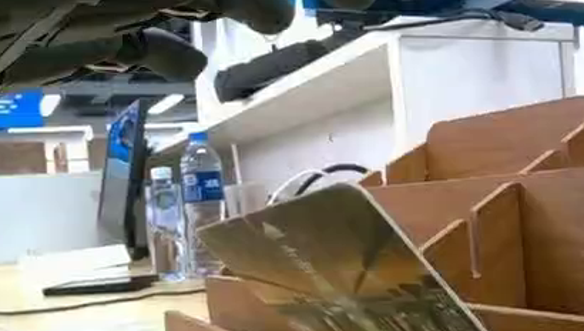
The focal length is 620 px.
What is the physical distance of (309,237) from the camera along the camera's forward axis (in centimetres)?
10.5

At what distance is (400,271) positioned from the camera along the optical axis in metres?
0.096

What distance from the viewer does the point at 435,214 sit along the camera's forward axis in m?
0.249

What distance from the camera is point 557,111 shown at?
0.258m

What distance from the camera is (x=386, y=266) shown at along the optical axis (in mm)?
97
